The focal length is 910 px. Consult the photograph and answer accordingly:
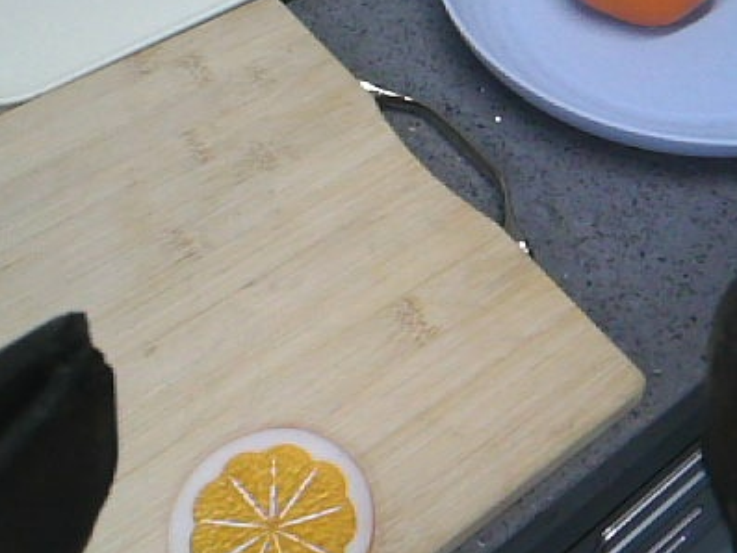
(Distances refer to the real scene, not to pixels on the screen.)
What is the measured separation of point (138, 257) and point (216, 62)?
0.325 ft

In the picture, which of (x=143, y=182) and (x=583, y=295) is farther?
(x=143, y=182)

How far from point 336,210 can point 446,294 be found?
54mm

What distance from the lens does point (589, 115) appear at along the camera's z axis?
334 millimetres

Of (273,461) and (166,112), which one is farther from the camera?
(166,112)

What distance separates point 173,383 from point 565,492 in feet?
0.422

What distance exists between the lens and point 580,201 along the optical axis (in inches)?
13.79

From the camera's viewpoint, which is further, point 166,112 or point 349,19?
point 349,19

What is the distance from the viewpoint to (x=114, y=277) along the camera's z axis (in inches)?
12.87

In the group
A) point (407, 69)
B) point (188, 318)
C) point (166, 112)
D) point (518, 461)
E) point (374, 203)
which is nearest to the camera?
point (518, 461)

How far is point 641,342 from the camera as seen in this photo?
12.40 inches

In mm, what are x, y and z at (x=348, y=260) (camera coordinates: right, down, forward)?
(-7, -6, 323)

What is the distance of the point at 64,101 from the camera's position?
0.374m

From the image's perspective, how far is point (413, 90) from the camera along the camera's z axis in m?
0.389

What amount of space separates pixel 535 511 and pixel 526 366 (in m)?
0.044

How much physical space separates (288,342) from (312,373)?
0.015 meters

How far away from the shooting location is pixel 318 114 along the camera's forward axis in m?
0.362

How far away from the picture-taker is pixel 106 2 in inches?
16.79

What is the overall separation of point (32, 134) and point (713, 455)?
321mm

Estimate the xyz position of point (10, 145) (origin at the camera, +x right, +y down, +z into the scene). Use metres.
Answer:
(-0.139, -0.051, 0.363)

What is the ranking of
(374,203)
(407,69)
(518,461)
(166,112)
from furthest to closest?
(407,69)
(166,112)
(374,203)
(518,461)

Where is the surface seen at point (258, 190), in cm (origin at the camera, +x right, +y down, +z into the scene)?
(-4.1, -3.2, 34.3)

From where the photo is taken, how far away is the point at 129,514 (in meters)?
0.282
